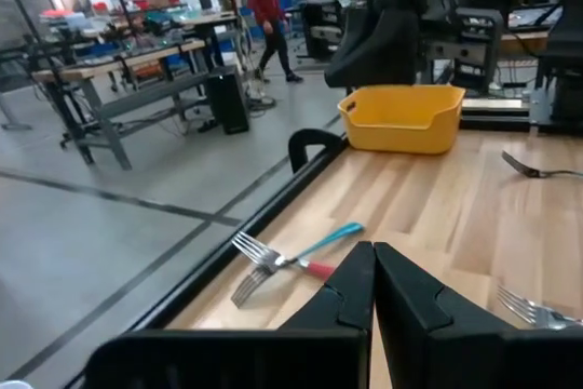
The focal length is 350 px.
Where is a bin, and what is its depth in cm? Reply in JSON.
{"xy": [402, 118], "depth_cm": 69.4}
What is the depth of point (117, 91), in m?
3.538
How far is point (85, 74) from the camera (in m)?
2.672
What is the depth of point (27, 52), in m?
3.027
